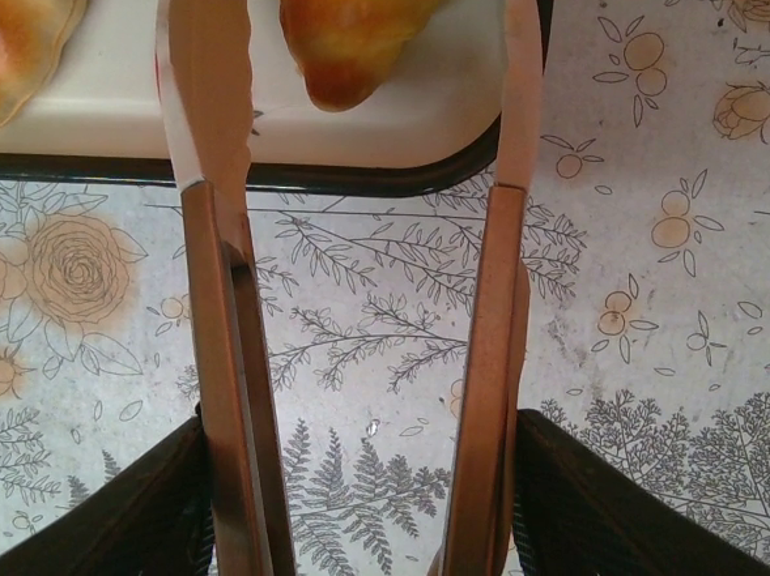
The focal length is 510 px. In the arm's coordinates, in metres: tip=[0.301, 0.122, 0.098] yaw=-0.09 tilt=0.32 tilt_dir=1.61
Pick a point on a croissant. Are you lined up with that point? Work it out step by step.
Croissant: pixel (358, 8)
Spot straight below the gripper: (371, 317)
Gap right in the image ~ -0.002 m
Gap up in the image ~ 0.092 m
Image right, in the arm's axes = (cos(yaw), sin(yaw)) = (cos(-0.09), sin(-0.09)) = (0.996, -0.090)
Image up, in the arm's axes = (-sin(yaw), cos(yaw)) = (0.090, 0.996)
Move = gap right * image right + gap up * image up = -0.002 * (0.996, -0.090) + 0.092 * (0.090, 0.996) = (0.006, 0.092) m
Goal = tip + move = (0.301, 0.122) + (0.006, 0.092) = (0.307, 0.214) m
Length of the move = sqrt(0.006**2 + 0.092**2) = 0.092 m
Lined up (within 0.02 m)? 0.092 >= 0.02, so no
